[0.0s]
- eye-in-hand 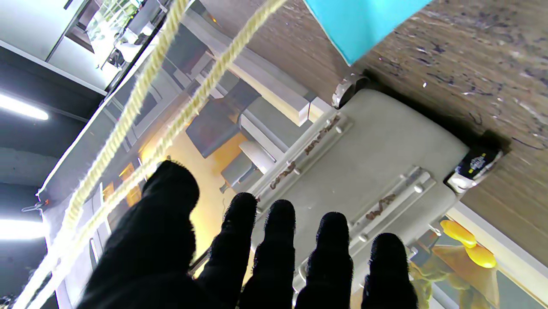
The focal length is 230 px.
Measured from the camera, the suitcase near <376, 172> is 27.1cm away.
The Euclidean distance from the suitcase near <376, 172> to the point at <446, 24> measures 14.8cm.
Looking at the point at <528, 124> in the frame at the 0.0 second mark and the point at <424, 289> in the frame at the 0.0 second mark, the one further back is the point at <424, 289> in the frame at the 0.0 second mark.
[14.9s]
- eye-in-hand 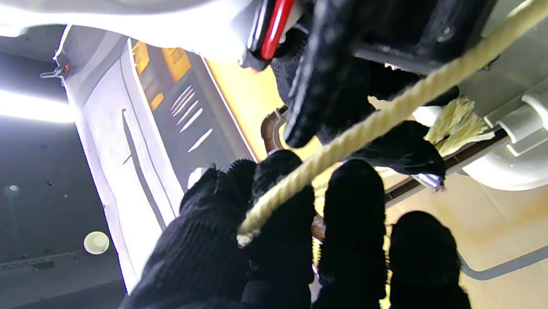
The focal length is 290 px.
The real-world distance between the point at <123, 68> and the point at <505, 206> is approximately 85.4cm.
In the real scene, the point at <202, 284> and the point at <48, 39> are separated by 343.3cm, point to point.
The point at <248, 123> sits 53.9cm from the camera.
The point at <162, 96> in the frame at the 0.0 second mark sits 85.1cm from the camera.
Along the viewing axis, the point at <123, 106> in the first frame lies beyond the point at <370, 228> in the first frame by 65.5cm.
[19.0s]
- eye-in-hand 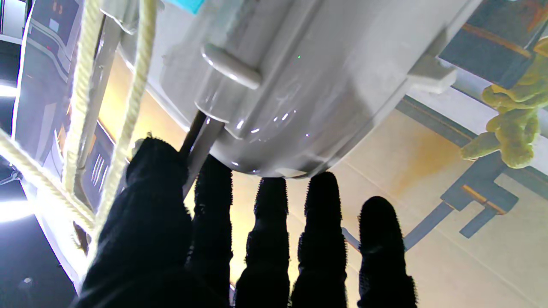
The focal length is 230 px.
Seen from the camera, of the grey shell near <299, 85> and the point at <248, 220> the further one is the point at <248, 220>.
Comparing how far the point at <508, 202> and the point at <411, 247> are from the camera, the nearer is the point at <508, 202>.
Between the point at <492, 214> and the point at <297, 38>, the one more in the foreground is the point at <297, 38>.
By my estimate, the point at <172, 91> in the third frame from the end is 83.5cm from the camera.
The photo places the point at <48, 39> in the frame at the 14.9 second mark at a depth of 263.9cm.
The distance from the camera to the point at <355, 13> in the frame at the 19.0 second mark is 7.3cm.
